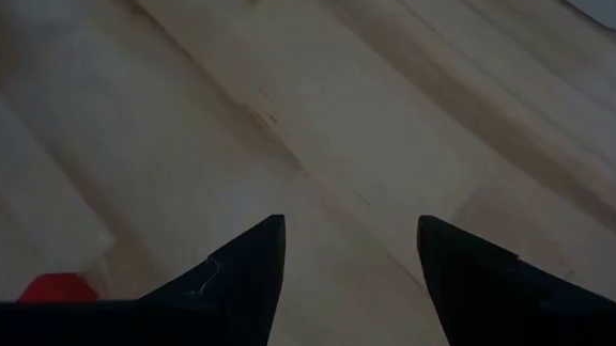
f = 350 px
1. Depth estimate for point (585, 156), please. No need to be exact.
25 centimeters
2. In the actual world, point (604, 166) is how far from point (174, 256)? No need to be exact.
33 centimeters
3. please estimate depth for point (183, 250)
No need to be exact.
26 centimeters
4. depth of point (532, 161)
No need to be exact.
26 centimeters
